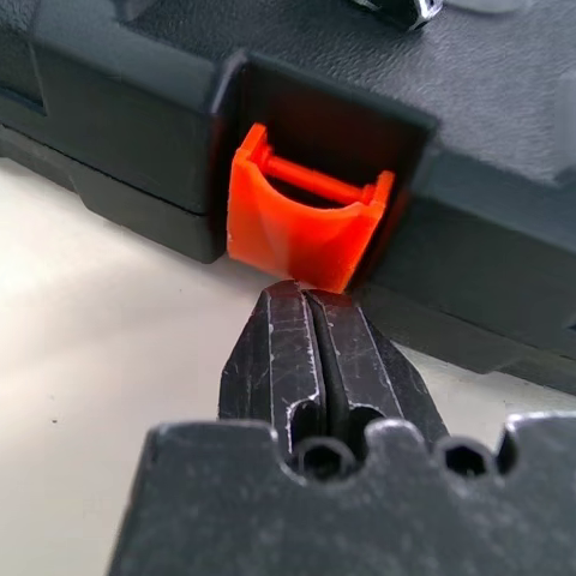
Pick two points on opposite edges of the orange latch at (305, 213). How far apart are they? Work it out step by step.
True size ≈ 2.6 cm
Edge pixels: (230, 186), (371, 237)
Size in the image = √((371 - 230)² + (237 - 186)²) = 150 px
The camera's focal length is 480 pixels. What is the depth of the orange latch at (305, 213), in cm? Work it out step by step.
Distance = focal length × true size / size in the image = 480 × 2.6 / 150 = 8.3 cm
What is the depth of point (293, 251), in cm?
8.9
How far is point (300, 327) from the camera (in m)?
0.073
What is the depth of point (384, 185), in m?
0.079
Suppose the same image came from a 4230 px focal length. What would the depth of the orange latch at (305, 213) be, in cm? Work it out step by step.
Distance = focal length × true size / size in the image = 4230 × 2.6 / 150 = 73.3 cm
